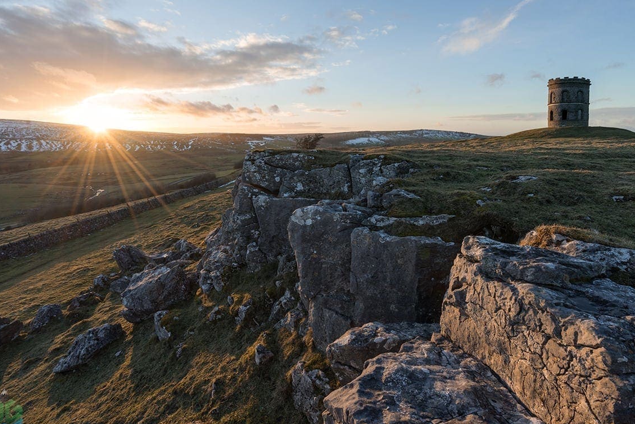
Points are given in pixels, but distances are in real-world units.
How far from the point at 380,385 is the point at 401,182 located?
1252 centimetres

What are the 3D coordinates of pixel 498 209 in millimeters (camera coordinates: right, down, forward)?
(8664, -107, 14932)

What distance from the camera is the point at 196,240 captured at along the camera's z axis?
37.0 m

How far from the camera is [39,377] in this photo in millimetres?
21046

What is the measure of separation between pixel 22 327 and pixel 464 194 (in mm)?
35730

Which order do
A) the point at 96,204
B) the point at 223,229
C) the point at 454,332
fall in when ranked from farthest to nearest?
the point at 96,204, the point at 223,229, the point at 454,332

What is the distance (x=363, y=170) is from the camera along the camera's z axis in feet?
75.4

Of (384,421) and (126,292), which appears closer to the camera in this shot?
(384,421)

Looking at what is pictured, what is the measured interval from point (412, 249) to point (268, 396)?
9.66 m

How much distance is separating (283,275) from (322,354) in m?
6.71

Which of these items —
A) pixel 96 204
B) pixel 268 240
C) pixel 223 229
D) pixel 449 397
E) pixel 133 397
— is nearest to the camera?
pixel 449 397

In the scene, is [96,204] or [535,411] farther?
[96,204]

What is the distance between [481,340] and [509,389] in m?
1.34

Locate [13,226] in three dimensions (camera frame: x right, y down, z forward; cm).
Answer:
(-5898, 274, 6087)

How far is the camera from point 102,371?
66.4 ft

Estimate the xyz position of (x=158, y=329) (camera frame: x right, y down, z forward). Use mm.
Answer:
(-10703, 7918, 21206)

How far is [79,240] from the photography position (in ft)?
161

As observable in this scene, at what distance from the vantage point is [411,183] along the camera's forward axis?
63.0 ft

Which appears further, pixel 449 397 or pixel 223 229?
pixel 223 229

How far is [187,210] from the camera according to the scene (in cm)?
5334

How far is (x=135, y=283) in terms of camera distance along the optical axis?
25.9m

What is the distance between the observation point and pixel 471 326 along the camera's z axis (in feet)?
31.6

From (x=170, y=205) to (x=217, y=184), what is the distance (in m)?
16.7
